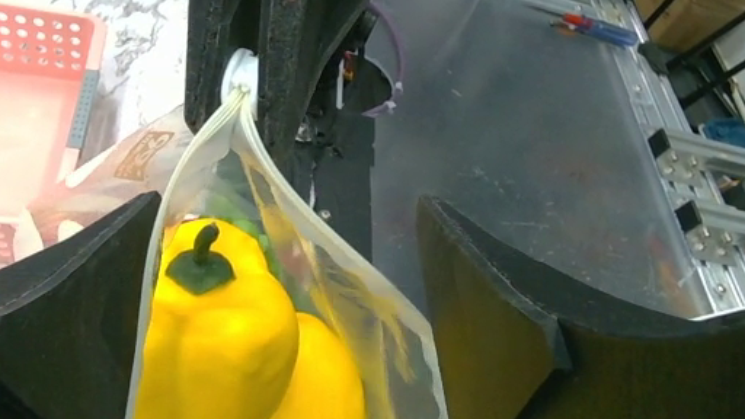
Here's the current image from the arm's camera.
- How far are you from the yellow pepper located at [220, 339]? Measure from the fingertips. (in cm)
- 3.9 centimeters.
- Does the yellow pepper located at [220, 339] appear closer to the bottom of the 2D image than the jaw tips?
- Yes.
